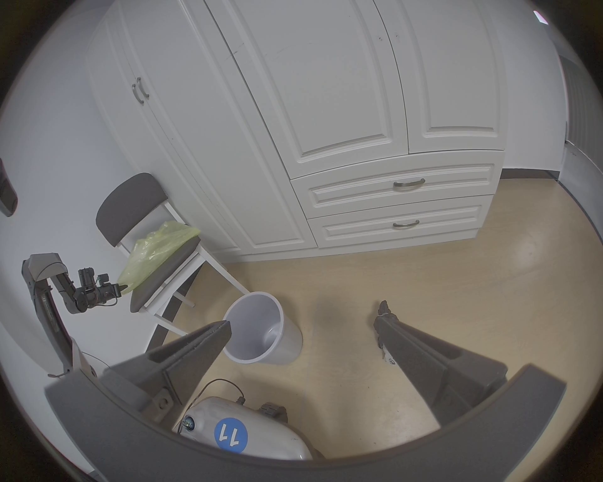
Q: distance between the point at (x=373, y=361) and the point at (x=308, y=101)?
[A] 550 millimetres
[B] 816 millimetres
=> B
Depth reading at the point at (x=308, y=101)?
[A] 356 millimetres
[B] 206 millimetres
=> A
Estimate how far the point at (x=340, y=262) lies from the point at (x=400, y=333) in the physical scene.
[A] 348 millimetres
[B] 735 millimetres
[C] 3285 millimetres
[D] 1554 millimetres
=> B
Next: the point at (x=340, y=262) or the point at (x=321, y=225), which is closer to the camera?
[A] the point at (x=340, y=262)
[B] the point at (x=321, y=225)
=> B
